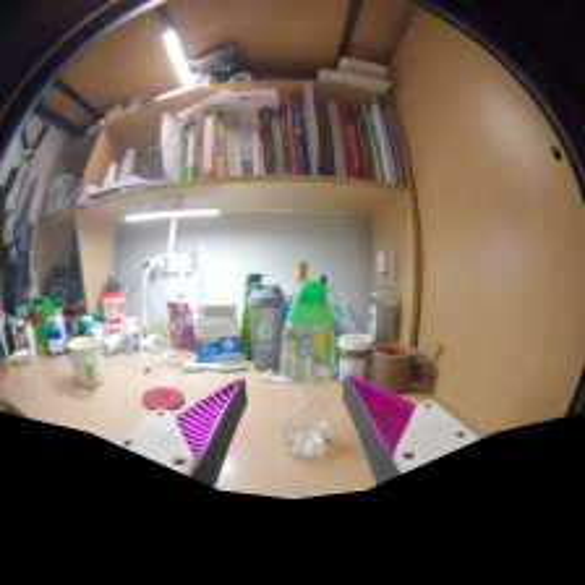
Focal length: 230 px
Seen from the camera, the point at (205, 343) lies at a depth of 0.57 m.
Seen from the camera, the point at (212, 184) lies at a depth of 0.44 m.
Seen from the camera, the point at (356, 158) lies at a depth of 0.51 m.
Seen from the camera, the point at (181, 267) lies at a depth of 0.80 m.
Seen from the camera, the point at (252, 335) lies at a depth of 0.56 m.
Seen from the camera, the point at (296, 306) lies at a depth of 0.25 m.
